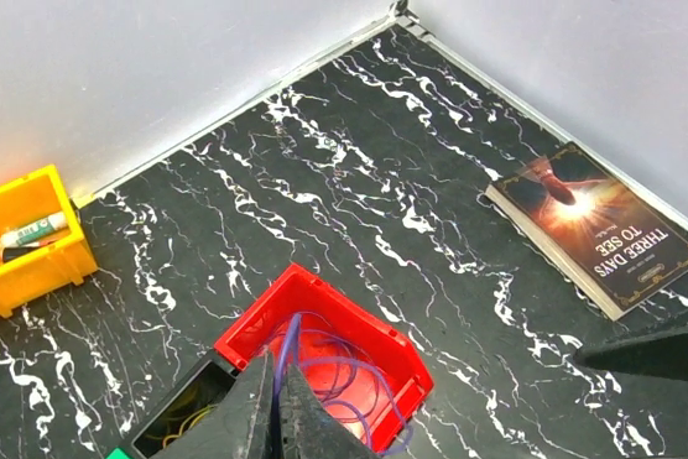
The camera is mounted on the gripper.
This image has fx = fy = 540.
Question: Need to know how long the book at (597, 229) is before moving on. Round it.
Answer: 21cm

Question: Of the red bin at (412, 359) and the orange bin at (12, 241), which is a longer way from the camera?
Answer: the orange bin

